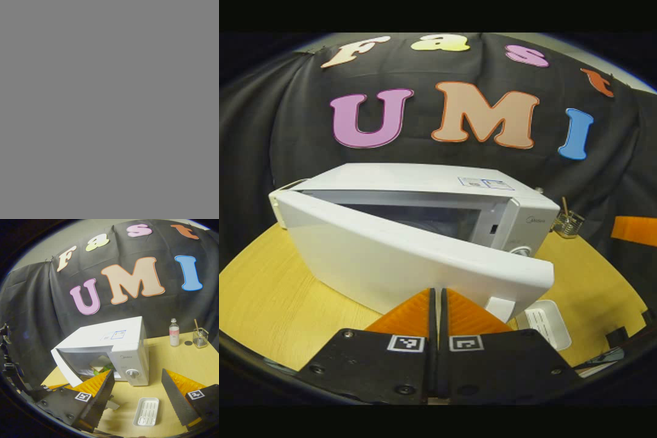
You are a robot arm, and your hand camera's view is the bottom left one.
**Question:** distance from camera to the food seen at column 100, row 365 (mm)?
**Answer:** 454

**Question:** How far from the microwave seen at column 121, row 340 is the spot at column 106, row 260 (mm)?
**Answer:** 643

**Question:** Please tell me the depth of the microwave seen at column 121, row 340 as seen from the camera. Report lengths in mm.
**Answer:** 303

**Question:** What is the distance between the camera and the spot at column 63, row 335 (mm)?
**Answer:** 1063

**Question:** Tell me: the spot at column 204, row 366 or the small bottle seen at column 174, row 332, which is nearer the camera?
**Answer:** spot at column 204, row 366

